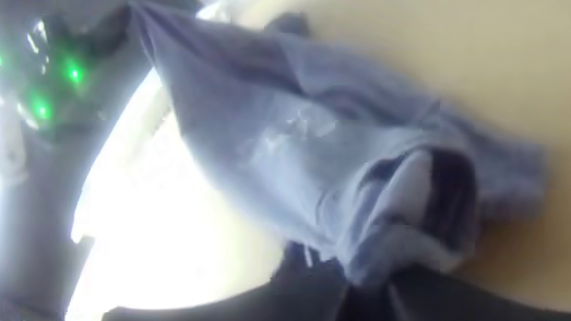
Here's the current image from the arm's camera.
1. From where the camera stands, is point 506,78 or point 134,171 closer?
point 506,78
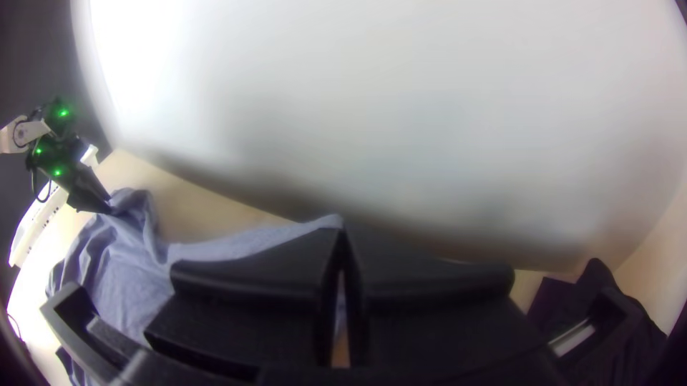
2. From where the camera stands, is point 290,149 or point 407,133 closer?
point 407,133
